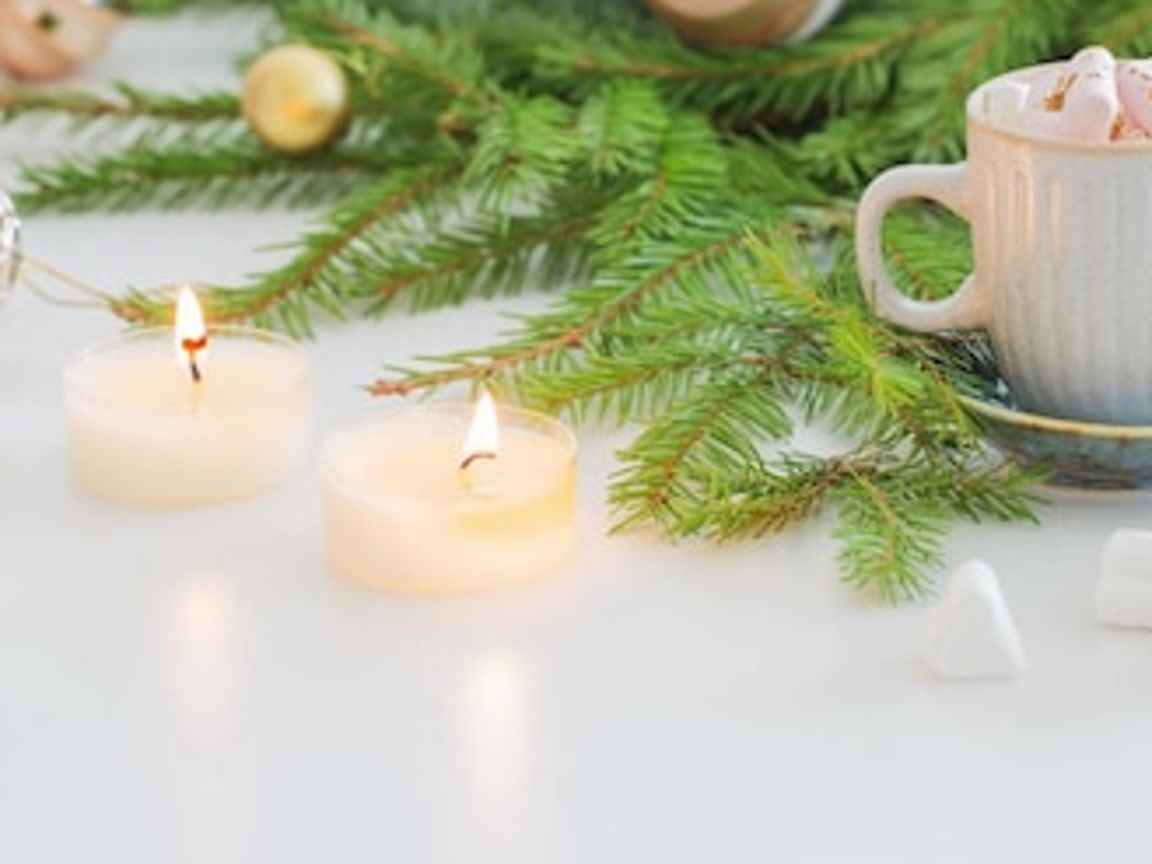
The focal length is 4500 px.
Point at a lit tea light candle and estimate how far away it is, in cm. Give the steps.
Position in the image: (449, 498)
Edge pixels: (323, 508), (572, 487)
Size in pixels = sqrt((572 - 323)^2 + (508 - 487)^2) = 250 px
Real size ≈ 5.6 cm
Distance = focal length * real size / size in pixels = 4500 * 5.6 / 250 = 100.8 cm
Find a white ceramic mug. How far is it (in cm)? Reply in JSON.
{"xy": [1094, 260], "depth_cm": 102.9}
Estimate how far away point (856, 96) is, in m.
1.284
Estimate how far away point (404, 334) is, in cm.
117.5
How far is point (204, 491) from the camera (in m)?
1.064
